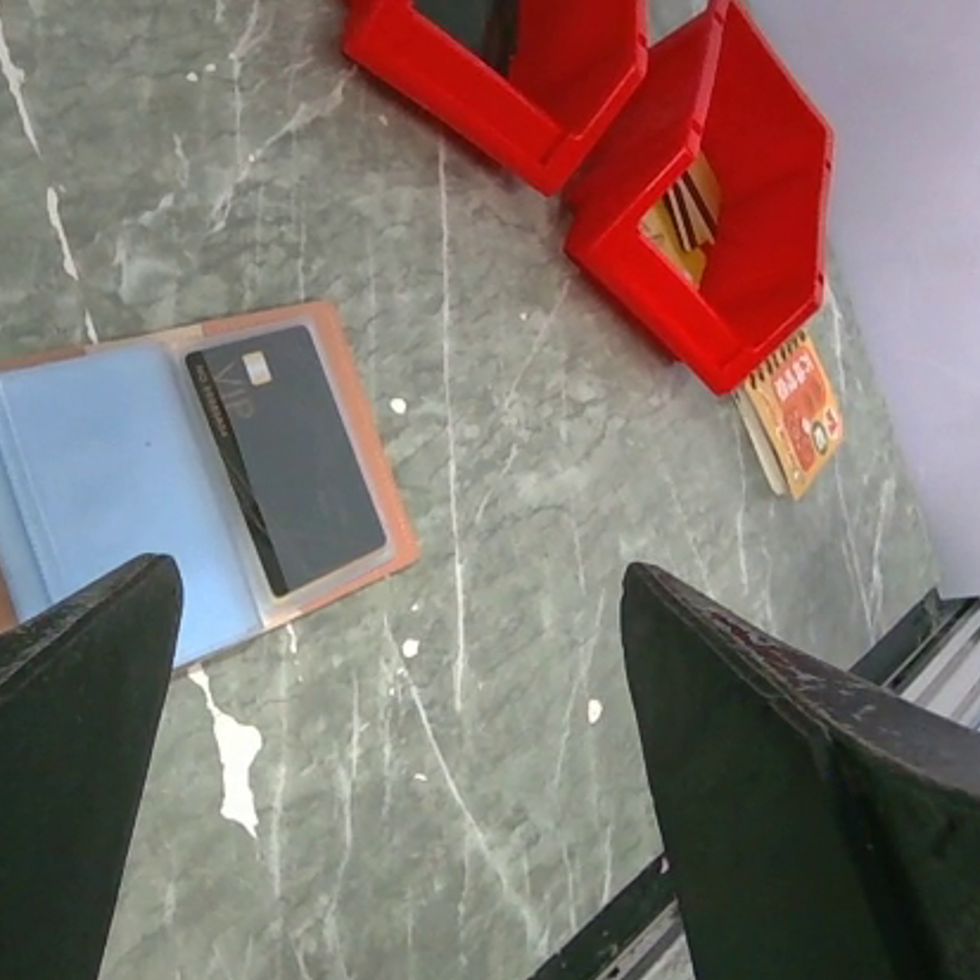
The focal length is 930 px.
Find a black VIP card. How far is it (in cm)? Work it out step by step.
Pixel: (262, 385)
Opposite edges: (245, 339), (332, 570)
Size in the image = sqrt((332 - 245)^2 + (570 - 339)^2) = 247 px
True size: about 8.5 cm
Depth = focal length * true size / size in the image = 930 * 8.5 / 247 = 32.0 cm
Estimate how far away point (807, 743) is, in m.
0.079
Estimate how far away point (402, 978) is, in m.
0.314
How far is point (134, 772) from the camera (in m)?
0.126
